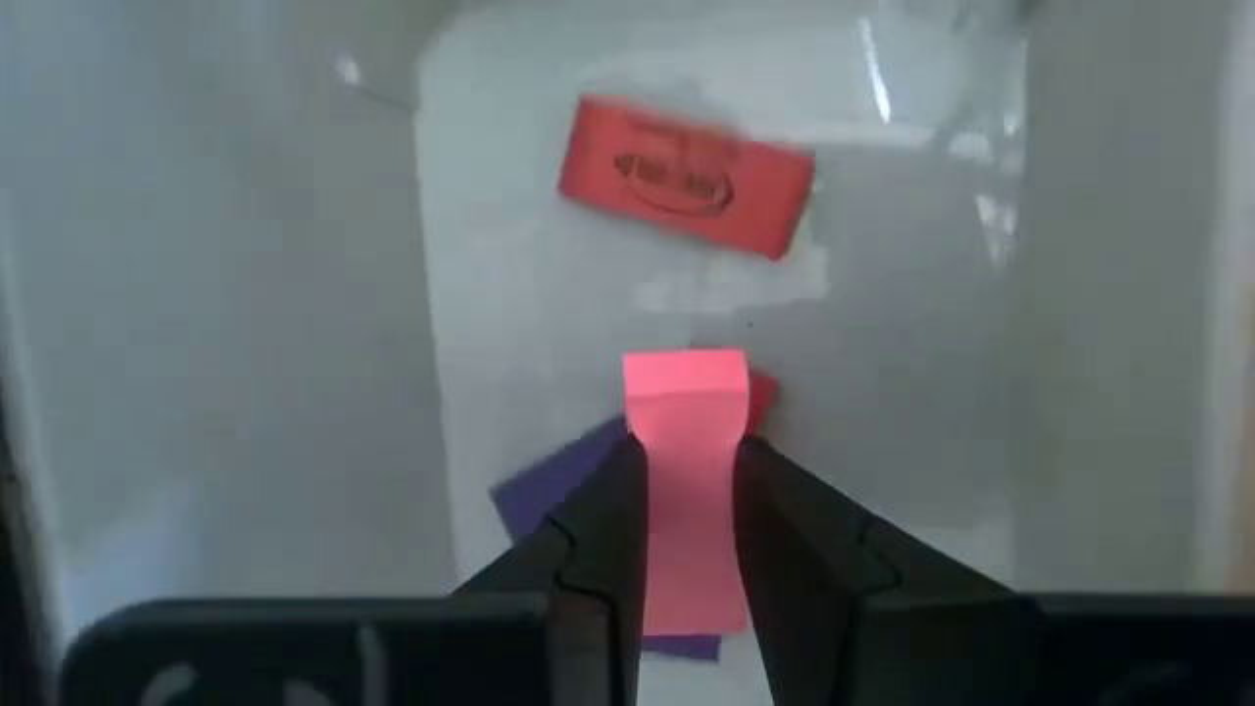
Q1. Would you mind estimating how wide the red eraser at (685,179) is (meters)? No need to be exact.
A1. That'd be about 0.02 m.

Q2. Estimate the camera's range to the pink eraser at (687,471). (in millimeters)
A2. Depth: 101 mm.

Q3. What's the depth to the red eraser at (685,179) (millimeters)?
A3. Its depth is about 123 mm.

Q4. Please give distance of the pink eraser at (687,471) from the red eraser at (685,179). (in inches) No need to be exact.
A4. Just about 2 in.

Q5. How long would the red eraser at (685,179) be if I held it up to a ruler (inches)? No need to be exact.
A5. Somewhere around 2 in.

